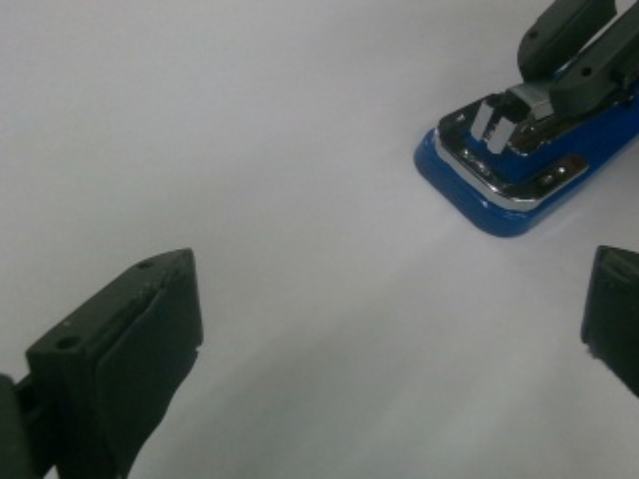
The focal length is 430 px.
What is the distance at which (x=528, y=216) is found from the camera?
6.23 inches

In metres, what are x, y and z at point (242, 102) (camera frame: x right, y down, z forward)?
(-0.034, -0.062, 0.197)

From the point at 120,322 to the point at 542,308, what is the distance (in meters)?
0.135

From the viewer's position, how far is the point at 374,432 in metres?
0.121

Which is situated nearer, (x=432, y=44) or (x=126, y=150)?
(x=126, y=150)

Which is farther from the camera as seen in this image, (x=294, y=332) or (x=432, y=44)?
(x=432, y=44)

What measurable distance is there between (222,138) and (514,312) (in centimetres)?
13.3

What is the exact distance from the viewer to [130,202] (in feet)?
0.532

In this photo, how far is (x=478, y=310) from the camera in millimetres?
145

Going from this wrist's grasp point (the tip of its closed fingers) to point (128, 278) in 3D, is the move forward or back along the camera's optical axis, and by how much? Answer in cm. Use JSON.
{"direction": "back", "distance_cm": 3.3}

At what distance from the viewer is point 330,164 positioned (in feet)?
0.588

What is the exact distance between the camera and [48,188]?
0.164 meters

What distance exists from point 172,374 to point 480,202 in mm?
125

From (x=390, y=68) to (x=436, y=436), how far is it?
0.174m

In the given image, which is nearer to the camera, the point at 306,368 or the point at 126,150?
the point at 306,368

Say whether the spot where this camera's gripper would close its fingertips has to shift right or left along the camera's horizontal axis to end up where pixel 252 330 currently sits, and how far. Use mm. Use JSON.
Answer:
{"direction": "left", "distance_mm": 38}

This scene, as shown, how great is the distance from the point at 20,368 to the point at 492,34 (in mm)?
270

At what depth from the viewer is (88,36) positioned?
0.714 ft

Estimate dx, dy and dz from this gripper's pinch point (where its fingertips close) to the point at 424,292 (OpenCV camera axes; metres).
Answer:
(0.019, 0.012, 0.036)

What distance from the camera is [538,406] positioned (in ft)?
0.418

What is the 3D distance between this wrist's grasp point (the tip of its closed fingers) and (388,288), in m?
0.038

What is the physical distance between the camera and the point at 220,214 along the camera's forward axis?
161 millimetres

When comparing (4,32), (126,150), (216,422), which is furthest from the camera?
(4,32)

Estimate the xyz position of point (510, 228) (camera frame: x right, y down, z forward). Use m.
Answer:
(0.072, -0.004, 0.160)

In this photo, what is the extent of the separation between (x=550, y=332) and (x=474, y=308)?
2.6cm

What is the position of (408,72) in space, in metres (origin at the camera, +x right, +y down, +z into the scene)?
(0.046, -0.086, 0.219)

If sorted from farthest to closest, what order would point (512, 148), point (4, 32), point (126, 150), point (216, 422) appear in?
point (4, 32), point (126, 150), point (512, 148), point (216, 422)
